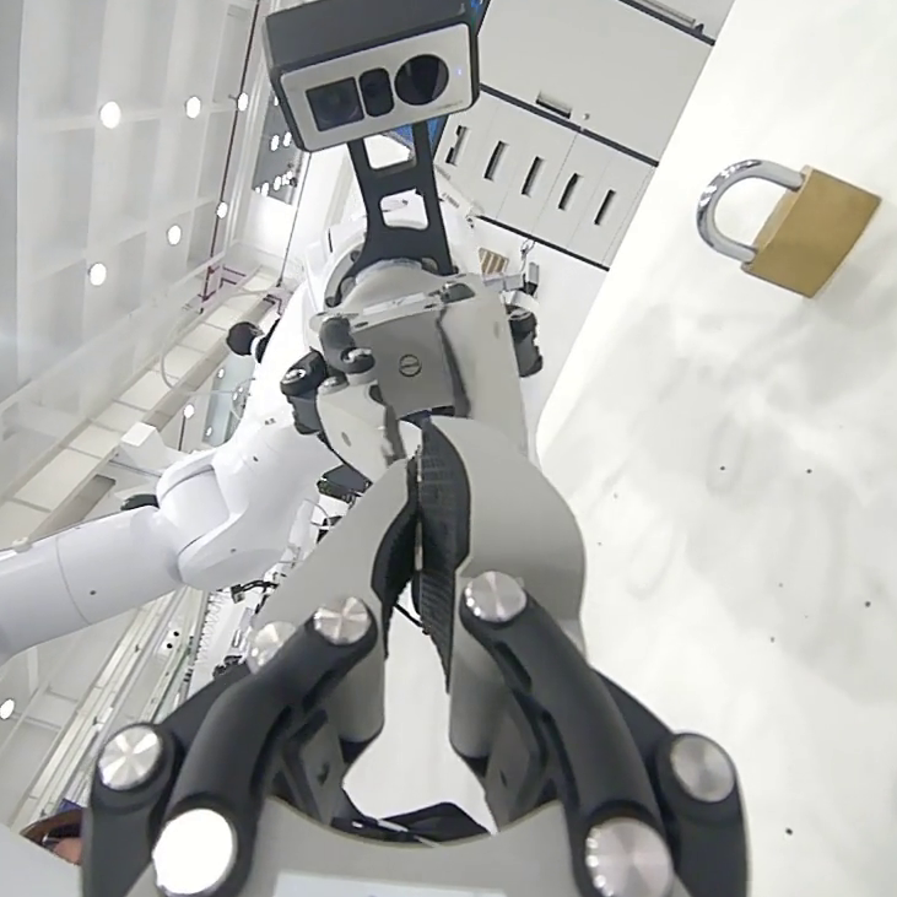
Longest side of the brass padlock — how long (centimetres)? About 6.3cm
please estimate depth for the brass padlock
In centimetres, please. About 22.6cm
